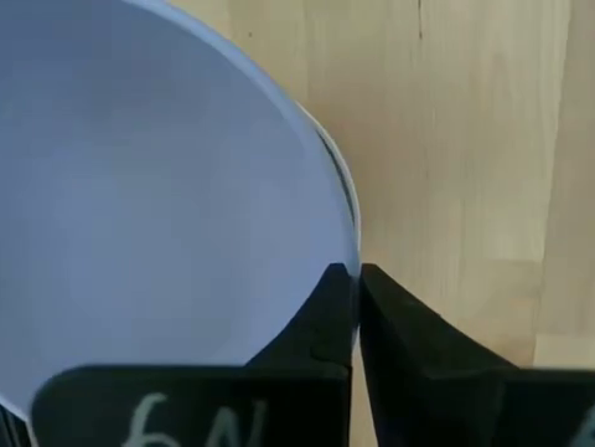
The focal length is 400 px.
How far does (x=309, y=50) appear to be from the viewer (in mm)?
244

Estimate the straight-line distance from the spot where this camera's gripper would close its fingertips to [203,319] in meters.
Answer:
0.07

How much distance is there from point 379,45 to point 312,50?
0.132 feet

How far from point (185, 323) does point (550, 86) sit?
221mm

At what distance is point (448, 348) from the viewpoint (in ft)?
0.21

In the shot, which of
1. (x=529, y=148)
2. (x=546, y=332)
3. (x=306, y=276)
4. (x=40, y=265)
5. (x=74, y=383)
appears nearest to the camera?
(x=74, y=383)

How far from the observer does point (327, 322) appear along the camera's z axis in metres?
0.07

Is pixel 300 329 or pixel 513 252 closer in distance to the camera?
pixel 300 329

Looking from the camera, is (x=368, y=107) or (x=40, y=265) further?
(x=368, y=107)

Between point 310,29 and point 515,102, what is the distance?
0.13m

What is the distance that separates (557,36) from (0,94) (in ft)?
0.82

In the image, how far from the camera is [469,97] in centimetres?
22.6

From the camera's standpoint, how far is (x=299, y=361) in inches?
2.32

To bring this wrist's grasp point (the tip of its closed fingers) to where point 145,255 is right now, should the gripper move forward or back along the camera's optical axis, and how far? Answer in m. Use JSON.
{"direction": "forward", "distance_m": 0.045}

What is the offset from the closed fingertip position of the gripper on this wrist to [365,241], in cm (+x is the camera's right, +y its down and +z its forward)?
(3.1, -0.6, 15.7)

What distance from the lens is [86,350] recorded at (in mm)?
156

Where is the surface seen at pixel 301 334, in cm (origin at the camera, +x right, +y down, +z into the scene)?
(0.1, 1.9, 6.8)

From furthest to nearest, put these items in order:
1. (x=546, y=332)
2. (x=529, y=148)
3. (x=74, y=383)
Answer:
(x=546, y=332), (x=529, y=148), (x=74, y=383)

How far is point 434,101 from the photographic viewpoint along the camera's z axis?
9.11 inches

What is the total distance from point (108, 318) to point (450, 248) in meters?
0.20

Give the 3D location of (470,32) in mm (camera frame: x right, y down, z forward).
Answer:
(95, -105, 217)

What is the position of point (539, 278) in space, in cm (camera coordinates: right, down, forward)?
(14.8, 3.4, 24.0)

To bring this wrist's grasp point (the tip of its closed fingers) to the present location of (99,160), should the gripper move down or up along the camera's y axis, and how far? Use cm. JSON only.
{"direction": "up", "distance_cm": 4.0}

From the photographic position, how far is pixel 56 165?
143mm

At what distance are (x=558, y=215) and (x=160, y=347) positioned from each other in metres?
0.22

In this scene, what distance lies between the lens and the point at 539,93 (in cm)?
21.5

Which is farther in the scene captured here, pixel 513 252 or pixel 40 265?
pixel 513 252
